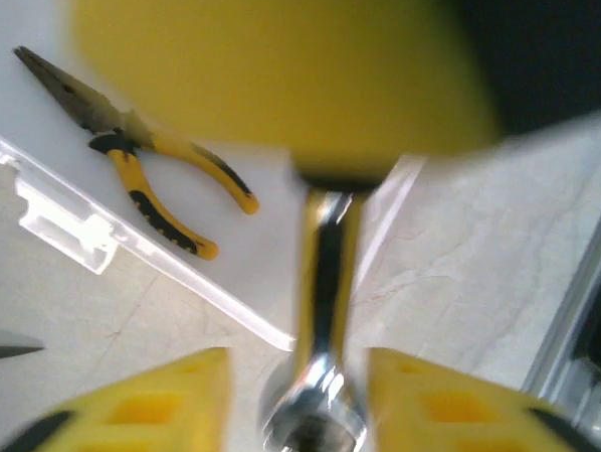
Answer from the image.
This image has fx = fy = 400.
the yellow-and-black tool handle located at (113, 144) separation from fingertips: 18.8 cm
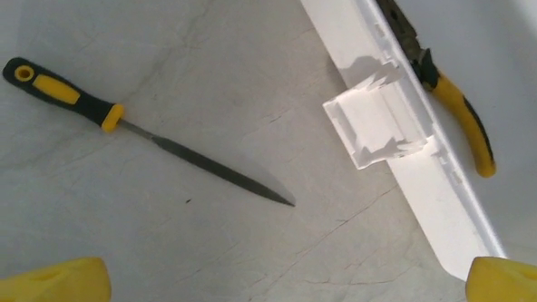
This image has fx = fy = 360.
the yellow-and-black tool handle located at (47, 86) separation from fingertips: 16.9 cm
